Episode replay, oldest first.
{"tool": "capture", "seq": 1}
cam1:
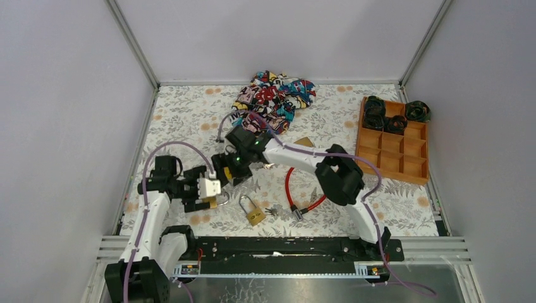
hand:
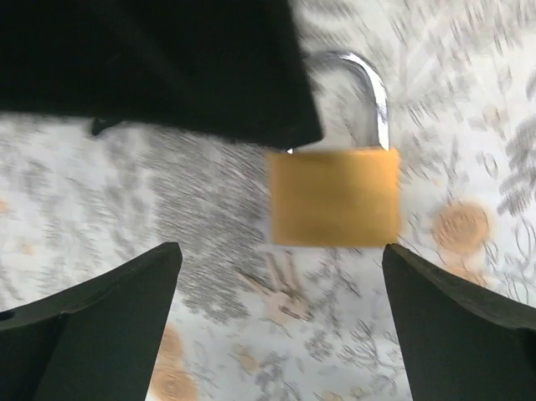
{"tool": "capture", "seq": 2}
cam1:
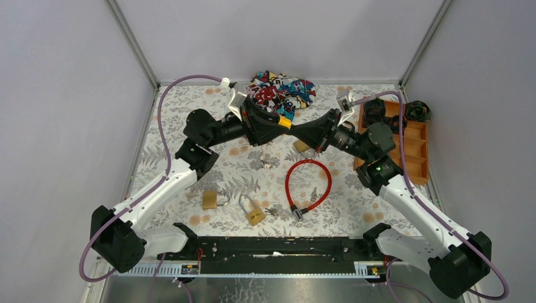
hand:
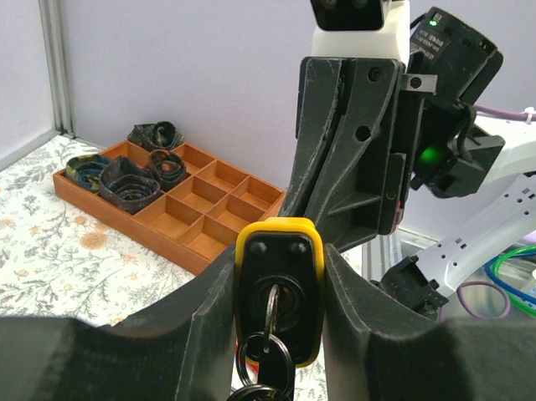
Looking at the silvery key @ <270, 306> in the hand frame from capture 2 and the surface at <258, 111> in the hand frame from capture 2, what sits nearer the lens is the silvery key @ <270, 306> in the hand frame from capture 2.
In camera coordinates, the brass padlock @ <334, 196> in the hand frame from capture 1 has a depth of 18 cm.
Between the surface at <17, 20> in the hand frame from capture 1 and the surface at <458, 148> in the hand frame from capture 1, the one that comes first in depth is the surface at <17, 20> in the hand frame from capture 1.
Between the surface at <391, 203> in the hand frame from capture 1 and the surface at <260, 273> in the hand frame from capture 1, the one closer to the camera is the surface at <391, 203> in the hand frame from capture 1.
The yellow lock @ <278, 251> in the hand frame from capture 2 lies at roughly 11 cm from the camera.
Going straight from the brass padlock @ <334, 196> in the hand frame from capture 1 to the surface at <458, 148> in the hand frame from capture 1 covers 6 cm.
